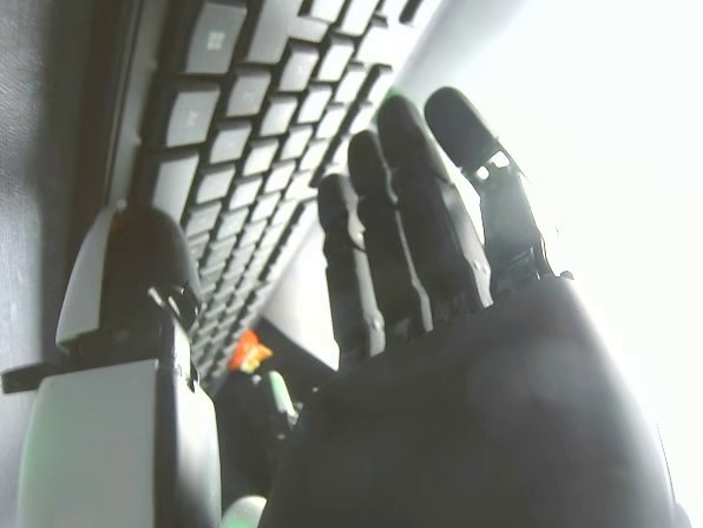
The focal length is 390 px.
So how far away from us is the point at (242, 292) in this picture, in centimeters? 26.5 cm
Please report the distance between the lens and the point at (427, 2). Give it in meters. 0.172 m
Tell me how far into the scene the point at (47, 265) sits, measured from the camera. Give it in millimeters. 145 mm
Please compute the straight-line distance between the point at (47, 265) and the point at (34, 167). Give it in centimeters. 4.6 cm
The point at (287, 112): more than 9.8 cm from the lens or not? Yes
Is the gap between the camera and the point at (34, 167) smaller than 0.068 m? No
